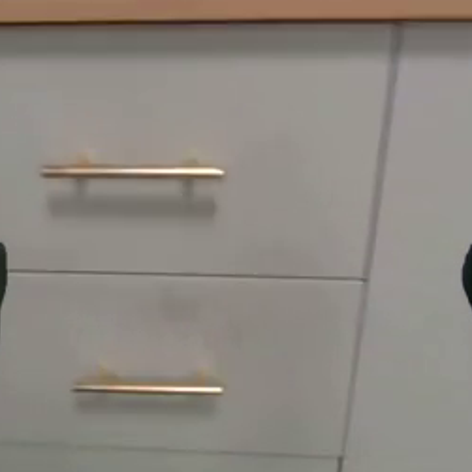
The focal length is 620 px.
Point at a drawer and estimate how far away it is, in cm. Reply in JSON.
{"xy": [254, 100], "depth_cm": 46.4}
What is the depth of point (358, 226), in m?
0.513
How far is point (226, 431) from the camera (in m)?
0.659
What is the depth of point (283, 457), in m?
0.674
